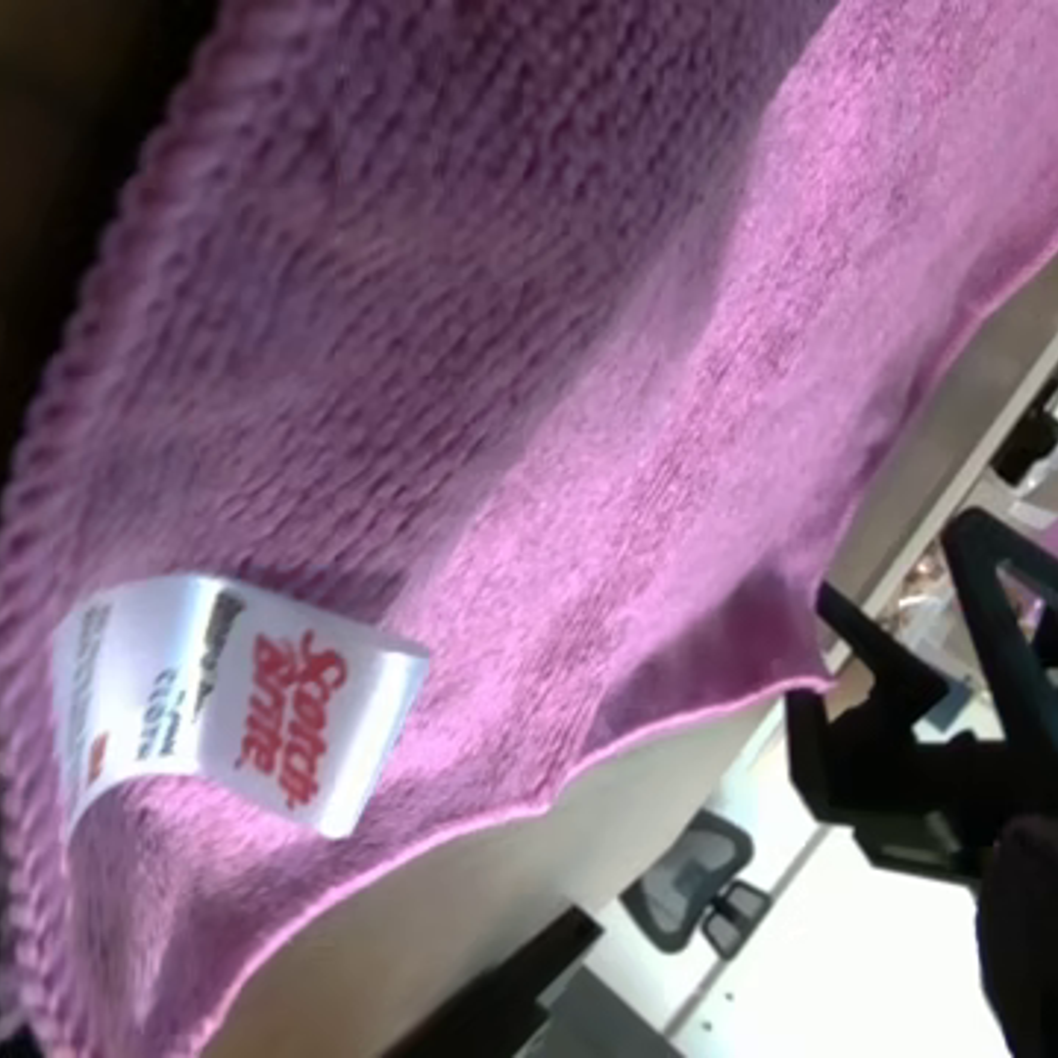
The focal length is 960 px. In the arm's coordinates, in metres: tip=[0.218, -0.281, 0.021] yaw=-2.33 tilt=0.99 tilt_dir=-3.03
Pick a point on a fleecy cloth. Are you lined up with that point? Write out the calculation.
Fleecy cloth: pixel (559, 260)
Going straight down, the gripper lands at: (290, 658)
Gap right in the image ≈ 0.034 m
Gap up in the image ≈ 0.041 m
Image right, in the arm's axes = (cos(yaw), sin(yaw)) = (cos(-2.33), sin(-2.33)) = (-0.688, -0.725)
Image up, in the arm's axes = (-sin(yaw), cos(yaw)) = (0.725, -0.688)
Move = gap right · image right + gap up · image up = 0.034 · (-0.688, -0.725) + 0.041 · (0.725, -0.688) = (0.006, -0.053) m
New position = tip + move = (0.218, -0.281) + (0.006, -0.053) = (0.224, -0.334) m
Length of the move = √(0.006² + (-0.053)²) = 0.053 m
Lined up (within 0.02 m)? 0.053 ≥ 0.02, so no
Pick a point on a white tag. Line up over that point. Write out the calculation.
White tag: pixel (224, 686)
Going straight down, the gripper lands at: (290, 658)
Gap right in the image ≈ -0.009 m
Gap up in the image ≈ 0.021 m (measured parallel to the ground, though from here the point appears below the landing spot)
Image right, in the arm's axes = (cos(yaw), sin(yaw)) = (cos(-2.33), sin(-2.33)) = (-0.688, -0.725)
Image up, in the arm's axes = (-sin(yaw), cos(yaw)) = (0.725, -0.688)
Move = gap right · image right + gap up · image up = -0.009 · (-0.688, -0.725) + 0.021 · (0.725, -0.688) = (0.021, -0.008) m
New position = tip + move = (0.218, -0.281) + (0.021, -0.008) = (0.239, -0.289) m
Length of the move = √(0.021² + (-0.008)²) = 0.022 m
Lined up before the move (within 0.02 m)? 0.022 ≥ 0.02, so no
